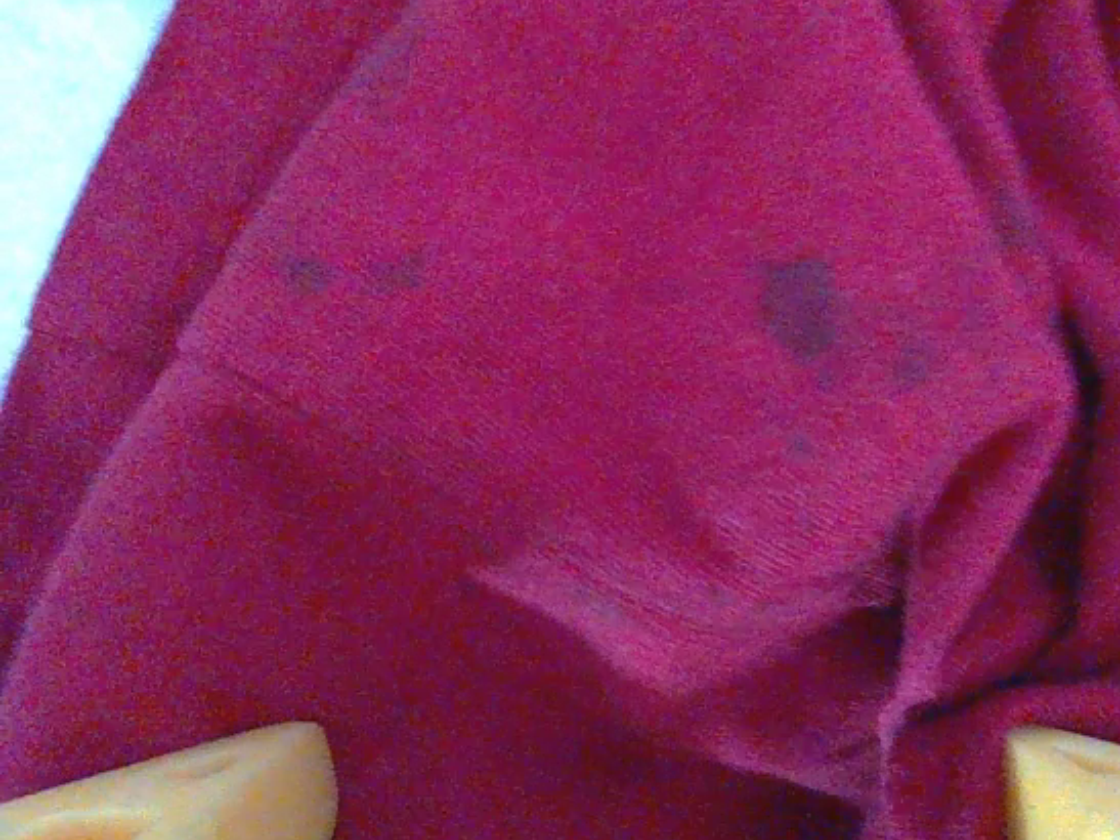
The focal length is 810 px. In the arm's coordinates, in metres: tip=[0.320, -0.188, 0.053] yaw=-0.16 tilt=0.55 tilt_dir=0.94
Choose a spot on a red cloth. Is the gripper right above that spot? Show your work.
Red cloth: pixel (697, 623)
Where the gripper would land: (635, 748)
Error right in the image ≈ 0.004 m
Error up in the image ≈ 0.017 m
Image right, in the arm's axes = (cos(yaw), sin(yaw)) = (cos(-0.16), sin(-0.16)) = (0.987, -0.159)
Image up, in the arm's axes = (-sin(yaw), cos(yaw)) = (0.159, 0.987)
Move = error right · image right + error up · image up = 0.004 · (0.987, -0.159) + 0.017 · (0.159, 0.987) = (0.007, 0.016) m
New position = tip + move = (0.320, -0.188) + (0.007, 0.016) = (0.327, -0.172) m
Distance to move = √(0.007² + 0.016²) = 0.017 m
Lined up (within 0.02 m)? 0.017 < 0.02, so yes
